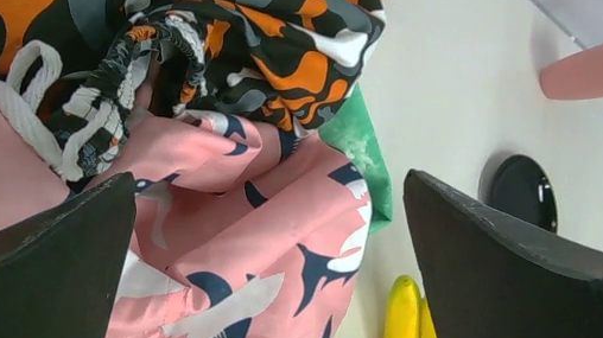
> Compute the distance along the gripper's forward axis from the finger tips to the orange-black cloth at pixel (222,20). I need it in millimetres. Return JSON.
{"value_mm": 108}
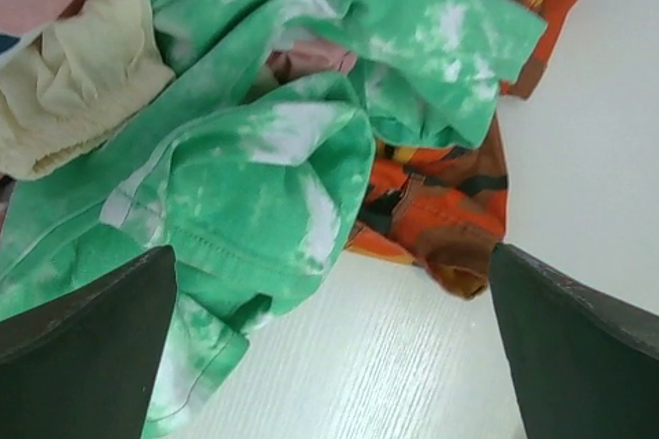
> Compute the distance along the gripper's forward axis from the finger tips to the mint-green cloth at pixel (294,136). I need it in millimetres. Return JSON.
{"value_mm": 83}
